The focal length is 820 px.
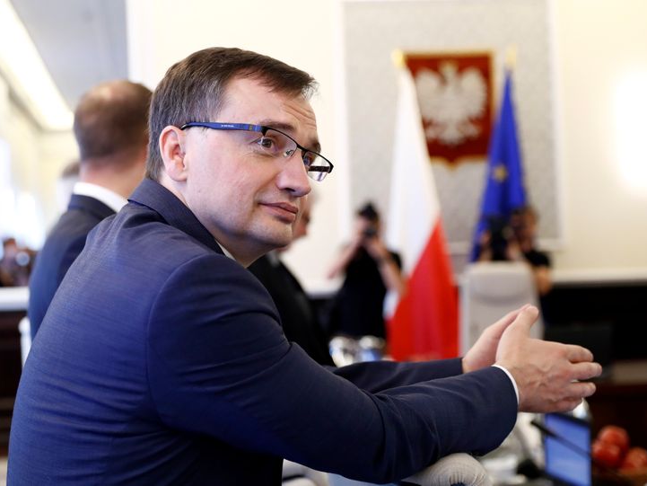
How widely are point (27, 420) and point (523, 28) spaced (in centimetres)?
691

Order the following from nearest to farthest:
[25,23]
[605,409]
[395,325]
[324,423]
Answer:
[324,423] < [605,409] < [395,325] < [25,23]

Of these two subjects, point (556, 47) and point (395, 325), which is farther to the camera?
point (556, 47)

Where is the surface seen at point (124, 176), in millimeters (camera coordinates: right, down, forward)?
(-511, -170, 2108)

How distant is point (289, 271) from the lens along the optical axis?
2.92 m

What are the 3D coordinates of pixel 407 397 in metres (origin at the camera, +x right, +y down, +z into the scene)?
(0.11, 0.19, 1.03)

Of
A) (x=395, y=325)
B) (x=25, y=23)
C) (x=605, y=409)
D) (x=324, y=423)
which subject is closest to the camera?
(x=324, y=423)

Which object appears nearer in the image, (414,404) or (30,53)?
(414,404)

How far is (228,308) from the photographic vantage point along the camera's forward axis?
91 cm

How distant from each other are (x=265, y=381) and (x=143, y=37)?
4874 millimetres

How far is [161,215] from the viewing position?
3.59 ft

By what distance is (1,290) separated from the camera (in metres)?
5.96

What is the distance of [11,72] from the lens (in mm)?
8148

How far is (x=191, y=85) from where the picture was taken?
3.70ft

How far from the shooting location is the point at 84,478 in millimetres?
957

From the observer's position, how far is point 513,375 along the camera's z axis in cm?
111

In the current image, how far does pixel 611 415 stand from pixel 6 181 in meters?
5.85

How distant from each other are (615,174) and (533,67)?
1211 millimetres

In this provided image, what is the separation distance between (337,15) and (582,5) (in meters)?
2.21

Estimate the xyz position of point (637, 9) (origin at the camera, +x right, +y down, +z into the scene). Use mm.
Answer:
(2828, -2101, 7452)

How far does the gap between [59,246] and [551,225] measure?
6088mm

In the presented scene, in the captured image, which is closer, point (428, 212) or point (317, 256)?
point (428, 212)

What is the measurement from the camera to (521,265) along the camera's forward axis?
19.1 ft
